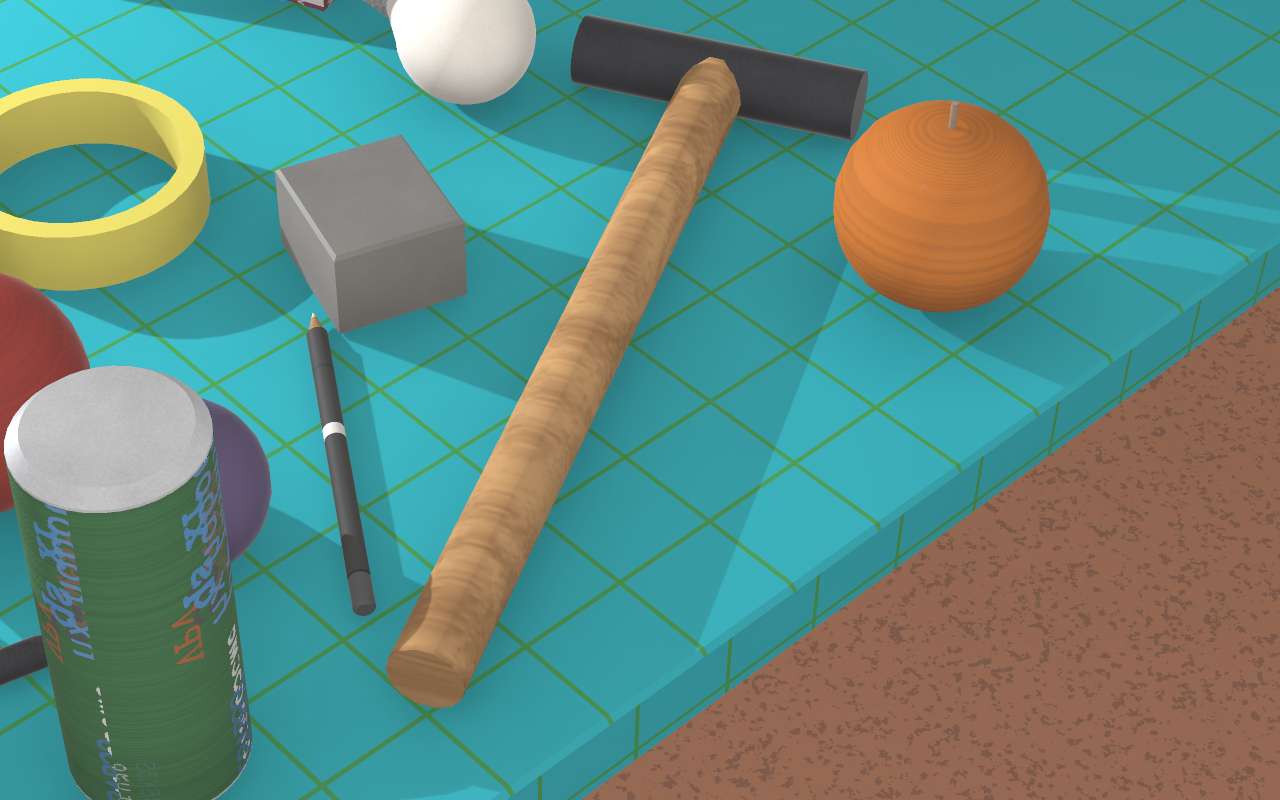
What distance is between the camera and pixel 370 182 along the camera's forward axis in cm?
88.4

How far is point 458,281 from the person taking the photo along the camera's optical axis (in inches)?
34.97

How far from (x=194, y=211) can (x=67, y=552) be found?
0.918 feet

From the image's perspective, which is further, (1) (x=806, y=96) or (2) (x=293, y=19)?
(2) (x=293, y=19)

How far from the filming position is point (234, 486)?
0.765m

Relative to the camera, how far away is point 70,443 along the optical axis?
0.648m

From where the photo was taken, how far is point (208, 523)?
0.664 meters

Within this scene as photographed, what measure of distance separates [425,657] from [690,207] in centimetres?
23.5

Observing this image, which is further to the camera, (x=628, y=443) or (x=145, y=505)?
(x=628, y=443)

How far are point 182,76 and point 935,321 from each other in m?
0.311

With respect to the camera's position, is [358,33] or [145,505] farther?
[358,33]

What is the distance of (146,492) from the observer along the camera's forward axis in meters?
0.640

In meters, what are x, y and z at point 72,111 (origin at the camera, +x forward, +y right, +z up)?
(0.942, -0.210, 0.107)

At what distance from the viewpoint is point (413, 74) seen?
956 mm

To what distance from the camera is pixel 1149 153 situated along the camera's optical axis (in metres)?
0.964

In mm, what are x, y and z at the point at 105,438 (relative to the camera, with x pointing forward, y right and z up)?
(650, -136, -10)

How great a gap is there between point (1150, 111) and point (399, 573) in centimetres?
36.8

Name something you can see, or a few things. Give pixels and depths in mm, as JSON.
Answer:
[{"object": "block", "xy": [371, 233], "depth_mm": 864}]
